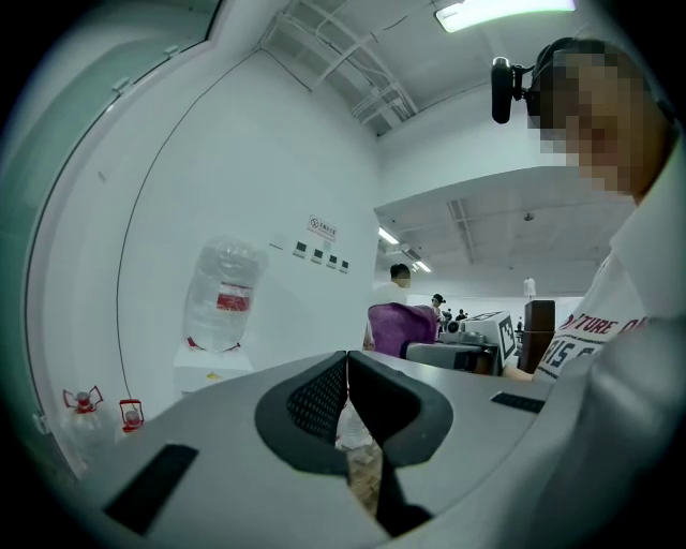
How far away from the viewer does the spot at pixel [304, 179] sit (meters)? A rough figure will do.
1.00
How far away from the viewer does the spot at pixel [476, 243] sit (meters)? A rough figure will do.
3.53
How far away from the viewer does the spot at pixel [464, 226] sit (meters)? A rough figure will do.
3.08
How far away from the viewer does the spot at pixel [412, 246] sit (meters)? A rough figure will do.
4.30
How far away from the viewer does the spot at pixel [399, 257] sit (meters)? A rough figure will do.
4.61
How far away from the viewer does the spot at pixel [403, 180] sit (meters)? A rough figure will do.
1.35
